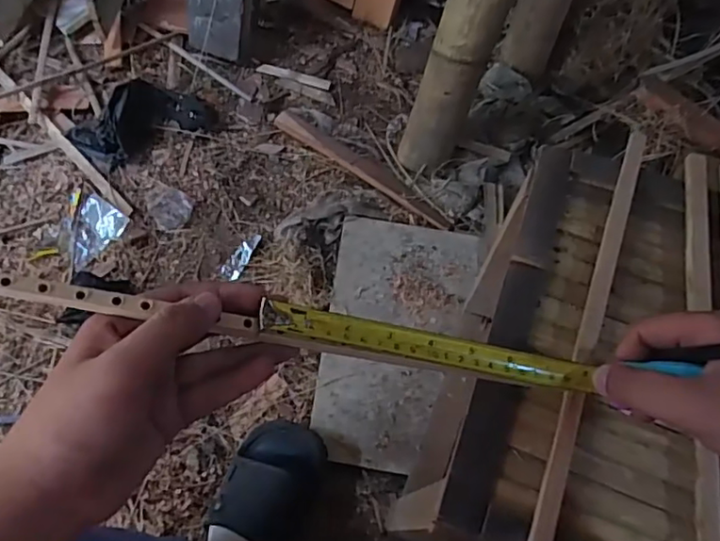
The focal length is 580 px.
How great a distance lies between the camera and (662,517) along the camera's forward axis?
0.414 metres

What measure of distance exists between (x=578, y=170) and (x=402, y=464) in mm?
430

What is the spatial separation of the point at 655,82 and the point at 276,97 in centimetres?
61.4

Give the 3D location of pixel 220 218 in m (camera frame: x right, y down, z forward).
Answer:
(-0.220, -0.082, 0.898)

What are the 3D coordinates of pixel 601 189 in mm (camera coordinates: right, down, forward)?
(208, -70, 516)

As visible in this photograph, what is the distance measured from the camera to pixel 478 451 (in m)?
0.419

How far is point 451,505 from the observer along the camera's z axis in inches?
16.04

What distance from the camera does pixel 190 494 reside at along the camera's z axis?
71.4cm

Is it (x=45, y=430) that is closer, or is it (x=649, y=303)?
(x=45, y=430)

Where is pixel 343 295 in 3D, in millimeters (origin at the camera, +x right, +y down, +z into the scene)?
(-25, 36, 843)

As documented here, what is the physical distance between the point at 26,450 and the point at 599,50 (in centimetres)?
101.0

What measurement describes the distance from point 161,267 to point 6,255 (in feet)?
0.759

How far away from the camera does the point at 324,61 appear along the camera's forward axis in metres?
1.059

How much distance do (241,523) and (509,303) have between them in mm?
447

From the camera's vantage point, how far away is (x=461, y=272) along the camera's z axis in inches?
34.51

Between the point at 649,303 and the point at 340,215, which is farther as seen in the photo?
the point at 340,215

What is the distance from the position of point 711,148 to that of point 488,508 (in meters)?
0.720

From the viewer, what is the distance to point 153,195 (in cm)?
89.1

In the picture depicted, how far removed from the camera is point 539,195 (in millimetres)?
504

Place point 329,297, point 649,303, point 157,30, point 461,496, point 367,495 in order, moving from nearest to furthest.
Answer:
1. point 461,496
2. point 649,303
3. point 367,495
4. point 329,297
5. point 157,30

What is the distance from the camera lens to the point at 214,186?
917mm

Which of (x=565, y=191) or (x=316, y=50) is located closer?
(x=565, y=191)

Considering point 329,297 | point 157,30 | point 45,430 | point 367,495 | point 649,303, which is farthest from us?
point 157,30
